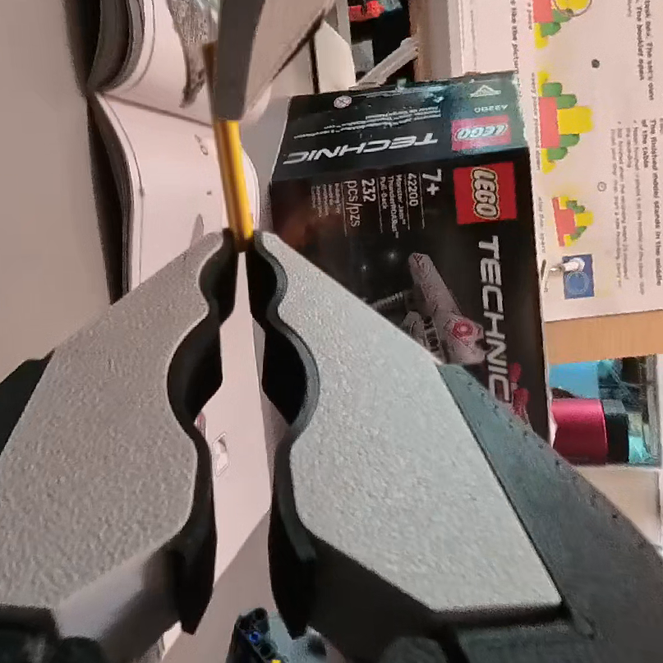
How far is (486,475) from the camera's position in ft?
0.268

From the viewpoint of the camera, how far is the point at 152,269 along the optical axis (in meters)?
0.222

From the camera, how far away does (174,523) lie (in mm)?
71

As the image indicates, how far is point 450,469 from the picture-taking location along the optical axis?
8.2 cm

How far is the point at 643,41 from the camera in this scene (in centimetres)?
49.8

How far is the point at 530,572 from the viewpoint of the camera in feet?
0.236

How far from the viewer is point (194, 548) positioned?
0.238 feet

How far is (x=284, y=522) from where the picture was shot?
73 mm

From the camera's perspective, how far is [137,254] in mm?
211
